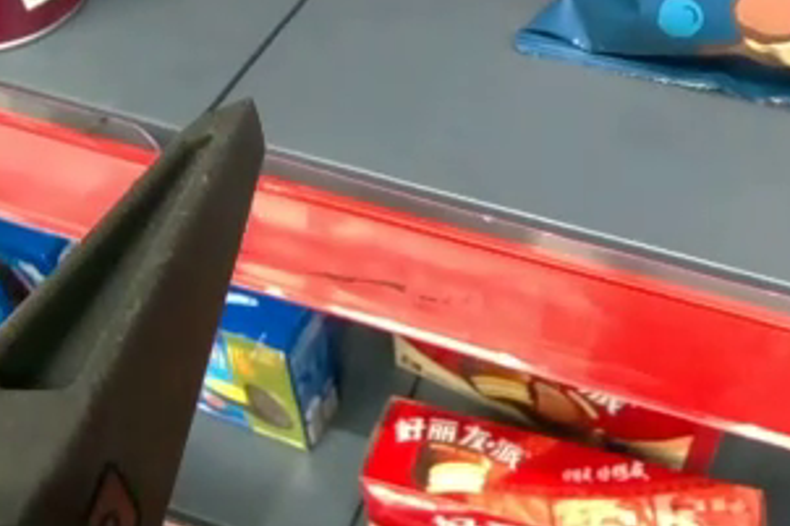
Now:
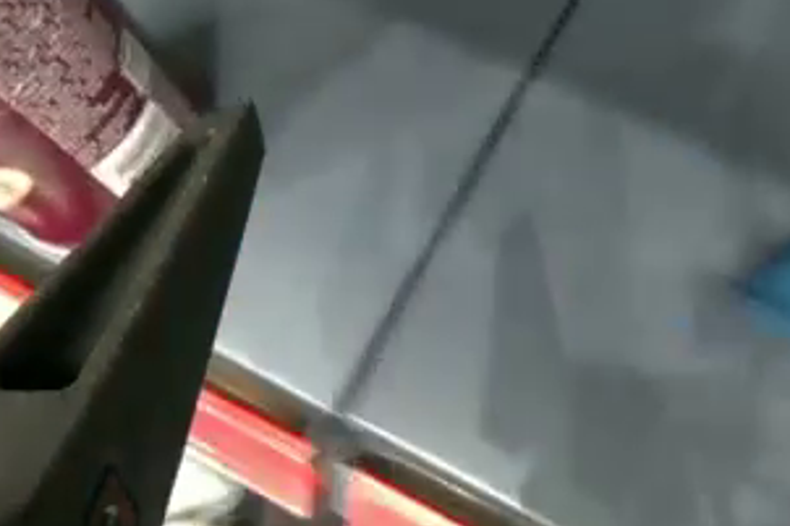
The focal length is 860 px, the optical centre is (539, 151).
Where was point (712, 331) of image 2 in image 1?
[499, 63]
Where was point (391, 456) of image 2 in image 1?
hidden
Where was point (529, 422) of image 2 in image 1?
[356, 121]
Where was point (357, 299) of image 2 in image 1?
[211, 67]
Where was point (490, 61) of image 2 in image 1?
out of view
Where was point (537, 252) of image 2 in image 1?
[358, 32]
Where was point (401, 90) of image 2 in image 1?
out of view
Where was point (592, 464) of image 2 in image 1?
[409, 140]
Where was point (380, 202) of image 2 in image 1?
[230, 15]
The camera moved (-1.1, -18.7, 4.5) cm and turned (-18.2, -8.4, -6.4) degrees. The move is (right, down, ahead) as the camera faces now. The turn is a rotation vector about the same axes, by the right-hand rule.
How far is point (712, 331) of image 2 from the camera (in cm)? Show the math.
In image 1: (499, 63)
Lens distortion: small
Corrected for the turn = (499, 63) rotated by (18.2, 8.4, 6.4) degrees = (656, -231)
Shift in y = -231 - 331 = -562 px
Pixels from centre = -231 - 151 = -382 px
Depth = (focal length * move down - pixels from centre * move ahead) / shift = (860 * (-18.7) - (-382) * 4.5) / (-562) = (-16082 - (-1719)) / (-562) = -14363 / (-562) = 25.6 cm
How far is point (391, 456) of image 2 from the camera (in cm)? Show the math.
In image 1: hidden, so can't triangulate
Depth: about 24.2 cm
